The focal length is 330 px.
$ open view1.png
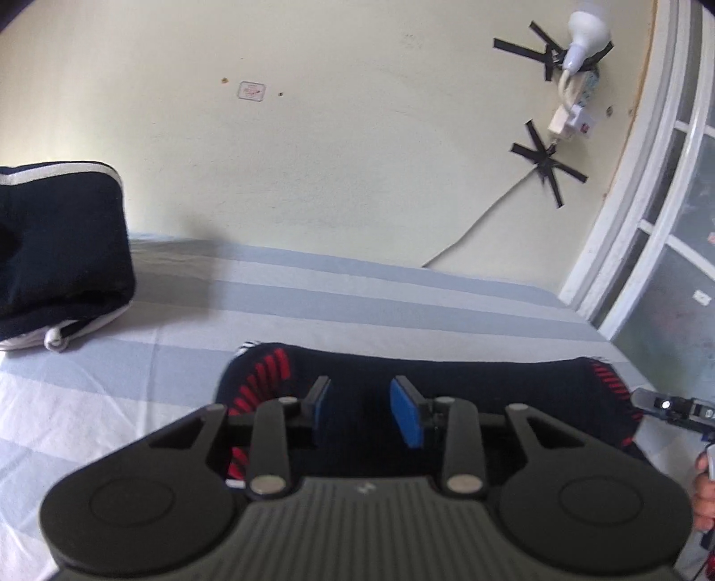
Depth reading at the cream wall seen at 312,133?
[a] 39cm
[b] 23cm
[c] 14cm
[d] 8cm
[a]
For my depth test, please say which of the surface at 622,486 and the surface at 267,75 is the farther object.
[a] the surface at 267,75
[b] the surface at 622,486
[a]
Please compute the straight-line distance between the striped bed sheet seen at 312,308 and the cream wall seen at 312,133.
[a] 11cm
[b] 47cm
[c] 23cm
[c]
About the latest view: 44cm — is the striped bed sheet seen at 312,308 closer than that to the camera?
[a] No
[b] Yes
[b]
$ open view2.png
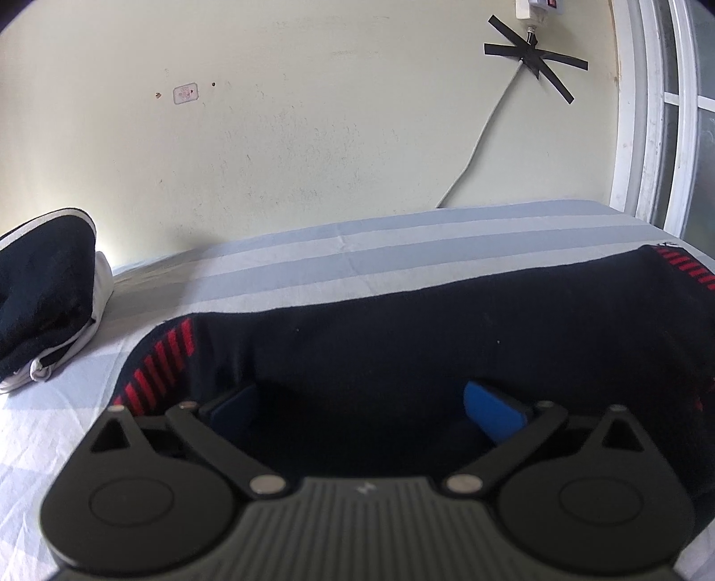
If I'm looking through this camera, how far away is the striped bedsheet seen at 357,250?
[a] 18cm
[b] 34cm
[b]
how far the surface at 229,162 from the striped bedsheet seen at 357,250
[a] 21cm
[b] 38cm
[a]
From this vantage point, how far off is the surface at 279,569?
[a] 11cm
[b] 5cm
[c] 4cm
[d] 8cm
[c]
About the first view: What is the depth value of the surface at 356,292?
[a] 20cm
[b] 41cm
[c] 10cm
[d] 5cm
[b]
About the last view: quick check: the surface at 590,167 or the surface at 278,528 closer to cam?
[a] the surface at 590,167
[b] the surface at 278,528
[b]
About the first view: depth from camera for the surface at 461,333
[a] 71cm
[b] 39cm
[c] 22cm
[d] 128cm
[b]
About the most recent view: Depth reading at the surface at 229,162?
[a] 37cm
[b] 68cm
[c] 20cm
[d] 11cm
[a]
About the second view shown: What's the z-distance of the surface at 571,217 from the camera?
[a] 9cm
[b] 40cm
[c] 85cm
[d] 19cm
[b]
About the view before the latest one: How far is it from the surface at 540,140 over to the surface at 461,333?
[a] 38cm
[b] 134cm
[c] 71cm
[a]
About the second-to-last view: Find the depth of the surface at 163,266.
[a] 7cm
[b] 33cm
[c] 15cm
[b]
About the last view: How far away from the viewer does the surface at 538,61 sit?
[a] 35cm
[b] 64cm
[a]
